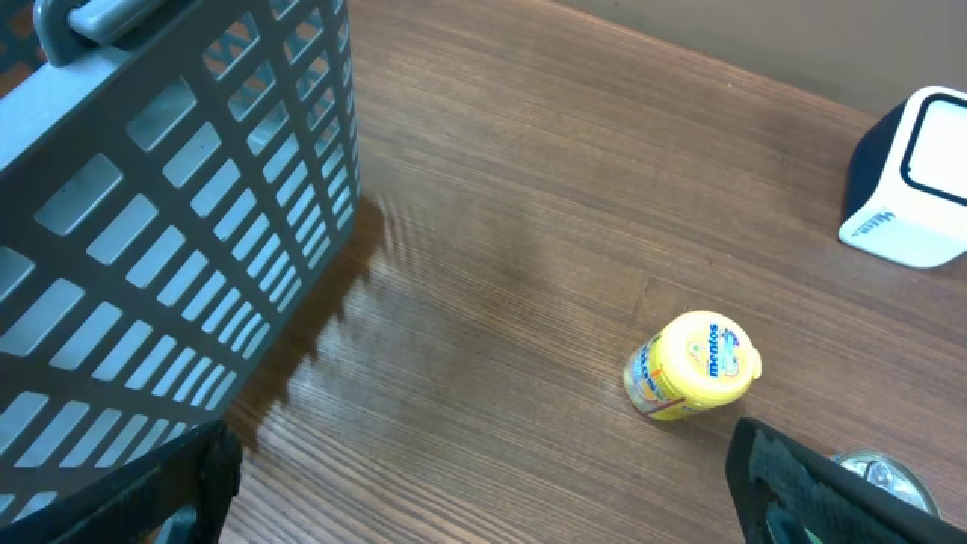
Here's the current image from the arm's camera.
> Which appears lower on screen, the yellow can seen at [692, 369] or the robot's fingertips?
The robot's fingertips
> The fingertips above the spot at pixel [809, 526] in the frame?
Yes
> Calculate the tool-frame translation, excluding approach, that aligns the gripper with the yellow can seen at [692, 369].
Right by 12.2 centimetres, then down by 10.3 centimetres
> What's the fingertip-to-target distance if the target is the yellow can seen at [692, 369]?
Around 22.7 centimetres
